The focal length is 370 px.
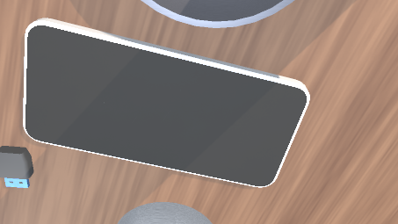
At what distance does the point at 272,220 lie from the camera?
264 mm

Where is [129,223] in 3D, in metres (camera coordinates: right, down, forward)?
(-0.046, 0.074, 0.251)

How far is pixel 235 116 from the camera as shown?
21.6cm

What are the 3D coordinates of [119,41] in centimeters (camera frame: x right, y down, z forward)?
(-4.2, -3.7, 19.8)

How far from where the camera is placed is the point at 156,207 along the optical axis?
0.835 ft

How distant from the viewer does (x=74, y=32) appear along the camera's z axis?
19.6cm

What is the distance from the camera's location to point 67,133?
0.740 ft

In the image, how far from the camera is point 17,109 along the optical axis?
228mm

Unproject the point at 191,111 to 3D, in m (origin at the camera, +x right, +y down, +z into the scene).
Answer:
(-0.004, 0.000, 0.215)

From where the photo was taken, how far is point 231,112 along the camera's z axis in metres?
0.215

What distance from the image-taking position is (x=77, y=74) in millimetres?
207

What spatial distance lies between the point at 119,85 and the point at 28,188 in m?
0.108

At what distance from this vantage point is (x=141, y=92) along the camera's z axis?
211 millimetres
